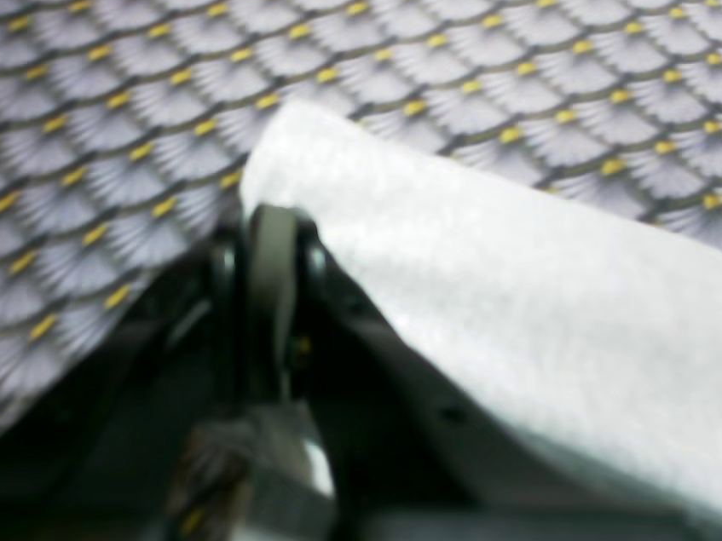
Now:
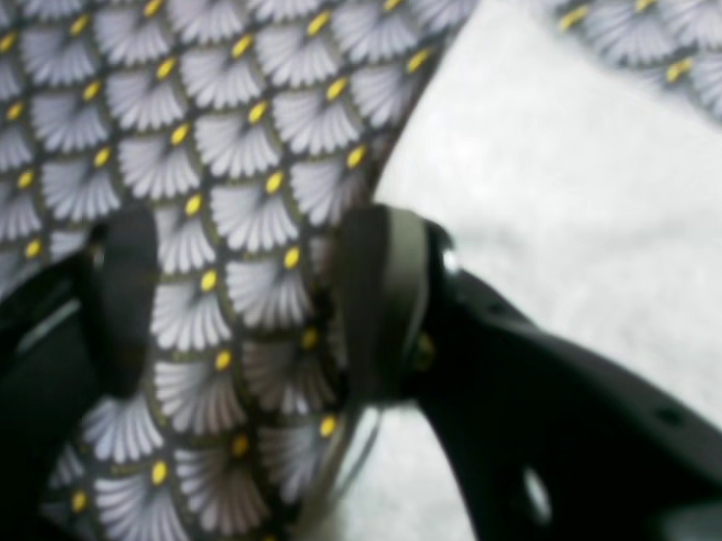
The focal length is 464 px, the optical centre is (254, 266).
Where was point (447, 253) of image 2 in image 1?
moved
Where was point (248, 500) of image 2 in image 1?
out of view
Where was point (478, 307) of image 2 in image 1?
on the gripper
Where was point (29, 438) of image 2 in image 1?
on the gripper
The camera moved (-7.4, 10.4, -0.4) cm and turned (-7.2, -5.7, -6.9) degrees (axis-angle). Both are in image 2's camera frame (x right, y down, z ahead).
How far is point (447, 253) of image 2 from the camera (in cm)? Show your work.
Match in image 1: it moved, so can't triangulate
Depth by eye ≈ 8.6 cm
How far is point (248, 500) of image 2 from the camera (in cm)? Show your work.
Match in image 1: out of view, so can't triangulate
Depth by eye ≈ 13.9 cm
